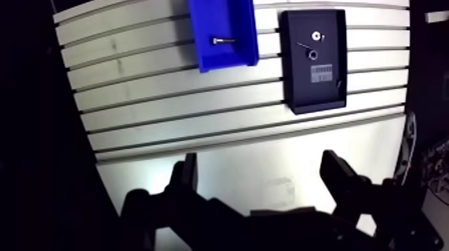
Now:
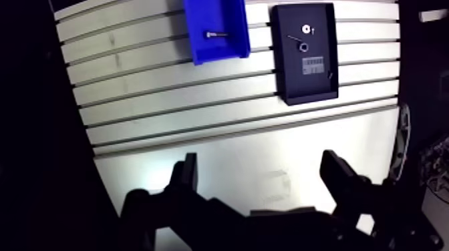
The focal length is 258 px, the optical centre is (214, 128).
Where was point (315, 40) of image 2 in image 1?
[325, 47]
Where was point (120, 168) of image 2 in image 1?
[123, 174]
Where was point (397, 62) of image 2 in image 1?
[406, 70]
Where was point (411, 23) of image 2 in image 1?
[419, 26]
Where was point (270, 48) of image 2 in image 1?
[278, 55]
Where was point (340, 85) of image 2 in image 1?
[348, 93]
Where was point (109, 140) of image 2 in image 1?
[112, 146]
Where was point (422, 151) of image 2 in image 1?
[424, 152]
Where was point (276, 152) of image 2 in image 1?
[282, 160]
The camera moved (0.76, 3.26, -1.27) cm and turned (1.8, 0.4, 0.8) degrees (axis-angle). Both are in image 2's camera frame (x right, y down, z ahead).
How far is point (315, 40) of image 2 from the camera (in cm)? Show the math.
Same point in image 1: (325, 47)
Lens distortion: too large to triangulate
Estimated depth ≈ 48.9 cm
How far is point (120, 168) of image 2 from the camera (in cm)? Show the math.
Same point in image 1: (123, 174)
Lens distortion: too large to triangulate
Estimated depth ≈ 57.0 cm
